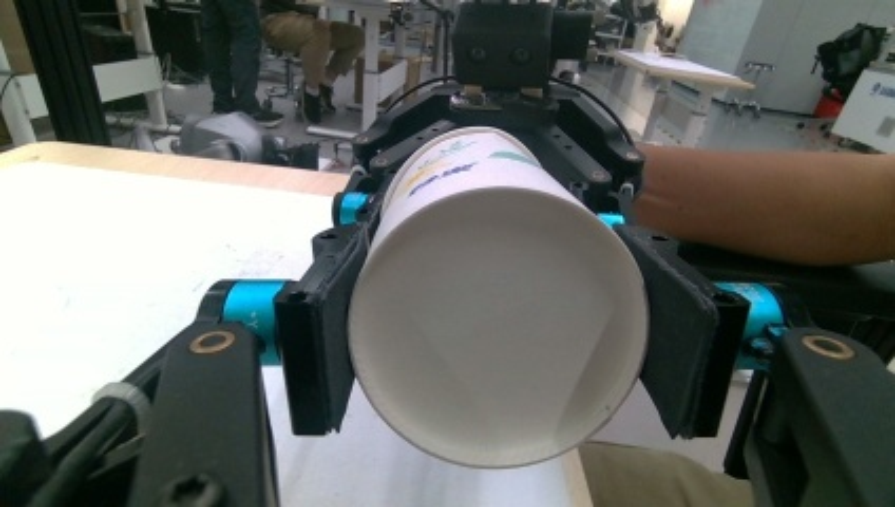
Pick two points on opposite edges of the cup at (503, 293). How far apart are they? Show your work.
Actual size: about 5.3 cm
Edge pixels: (384, 419), (585, 208)
Size in pixels = sqrt((585 - 384)^2 + (419 - 208)^2) = 291 px
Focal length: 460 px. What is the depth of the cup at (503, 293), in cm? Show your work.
Depth = focal length * actual size / size in pixels = 460 * 5.3 / 291 = 8.4 cm
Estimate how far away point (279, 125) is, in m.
2.76
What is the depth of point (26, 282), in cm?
30.3
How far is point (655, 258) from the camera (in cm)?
8.7
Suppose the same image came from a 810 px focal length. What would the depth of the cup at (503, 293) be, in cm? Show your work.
Depth = focal length * actual size / size in pixels = 810 * 5.3 / 291 = 14.8 cm
